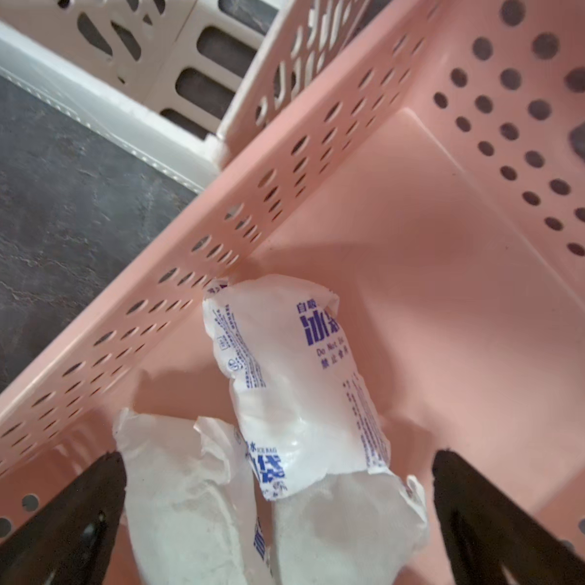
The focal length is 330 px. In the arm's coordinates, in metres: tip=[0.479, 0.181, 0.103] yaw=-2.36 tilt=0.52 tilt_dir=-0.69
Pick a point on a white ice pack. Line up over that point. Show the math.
White ice pack: at (306, 413)
Spot straight below the gripper: (290, 429)
Error right in the picture ≈ 0.006 m
Error up in the picture ≈ 0.006 m
Picture right, in the arm's axes = (cos(yaw), sin(yaw)) = (cos(-2.36), sin(-2.36)) = (-0.710, -0.704)
Picture up, in the arm's axes = (-sin(yaw), cos(yaw)) = (0.704, -0.710)
Move = error right · picture right + error up · picture up = 0.006 · (-0.710, -0.704) + 0.006 · (0.704, -0.710) = (0.000, -0.008) m
Goal = tip + move = (0.479, 0.181) + (0.000, -0.008) = (0.479, 0.173) m
Length of the move = √(0.000² + (-0.008)²) = 0.008 m
Lined up already (within 0.02 m)? 0.008 < 0.02, so yes
